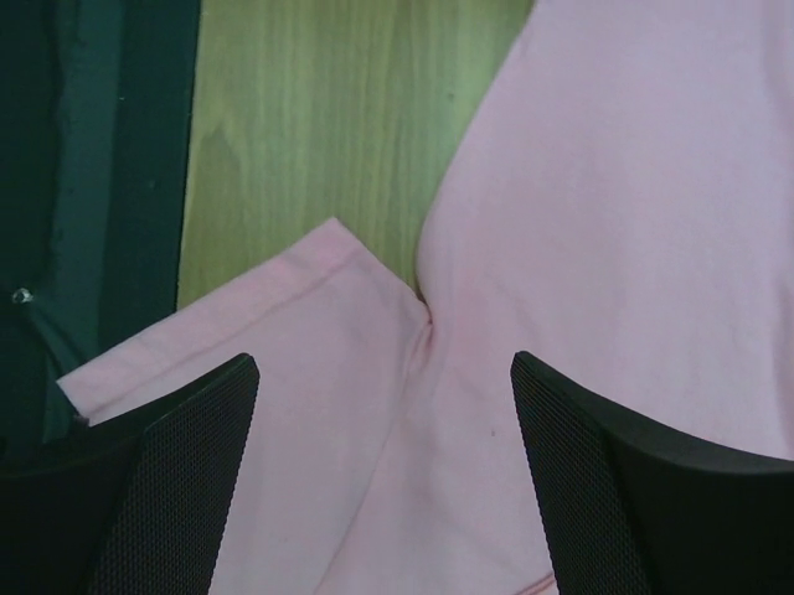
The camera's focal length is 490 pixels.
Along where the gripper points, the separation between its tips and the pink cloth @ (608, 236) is 0.111 m.
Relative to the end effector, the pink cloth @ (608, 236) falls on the right.
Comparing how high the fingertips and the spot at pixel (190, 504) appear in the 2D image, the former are higher.
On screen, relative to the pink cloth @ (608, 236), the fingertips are lower.
